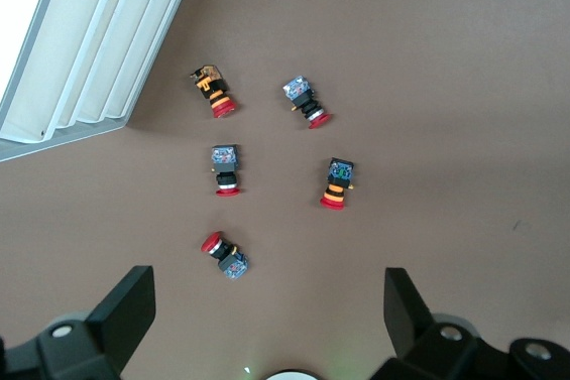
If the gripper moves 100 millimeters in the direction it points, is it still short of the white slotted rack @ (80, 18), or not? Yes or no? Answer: yes
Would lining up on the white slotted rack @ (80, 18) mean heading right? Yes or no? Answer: no
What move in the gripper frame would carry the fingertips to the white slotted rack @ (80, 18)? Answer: left: 201 millimeters, up: 165 millimeters, forward: 235 millimeters
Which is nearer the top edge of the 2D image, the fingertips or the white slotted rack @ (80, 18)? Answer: the white slotted rack @ (80, 18)
